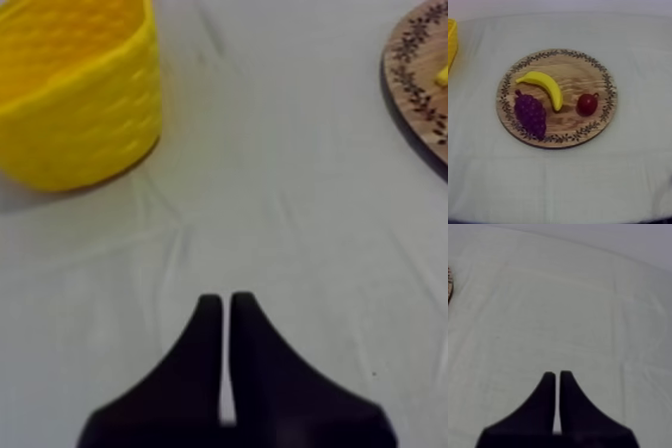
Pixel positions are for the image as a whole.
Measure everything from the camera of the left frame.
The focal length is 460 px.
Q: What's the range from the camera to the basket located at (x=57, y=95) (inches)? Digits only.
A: 11.7
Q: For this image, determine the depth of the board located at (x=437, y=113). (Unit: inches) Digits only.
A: 13.5
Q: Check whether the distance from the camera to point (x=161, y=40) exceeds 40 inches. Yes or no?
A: No.
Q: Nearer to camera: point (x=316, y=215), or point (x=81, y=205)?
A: point (x=316, y=215)
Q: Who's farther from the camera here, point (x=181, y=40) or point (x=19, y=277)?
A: point (x=181, y=40)
